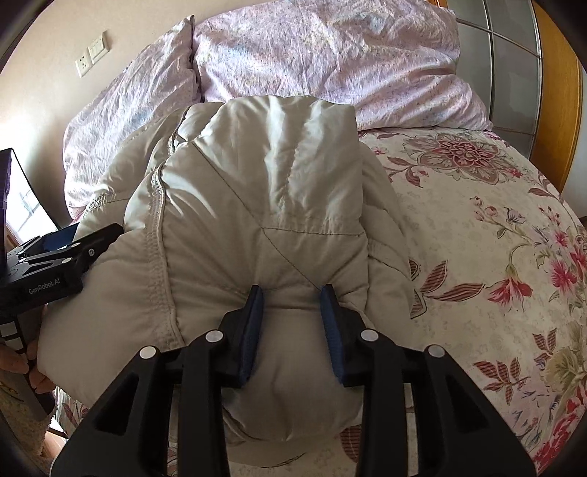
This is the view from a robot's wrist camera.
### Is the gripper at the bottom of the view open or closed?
Open

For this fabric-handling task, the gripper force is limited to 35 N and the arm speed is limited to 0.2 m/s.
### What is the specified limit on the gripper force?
35 N

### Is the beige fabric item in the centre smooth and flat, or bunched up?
Bunched up

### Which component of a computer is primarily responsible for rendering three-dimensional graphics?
The graphics processing unit (GPU)

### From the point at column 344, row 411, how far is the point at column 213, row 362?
2.4 in

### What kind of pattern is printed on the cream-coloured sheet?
A floral pattern with leaves

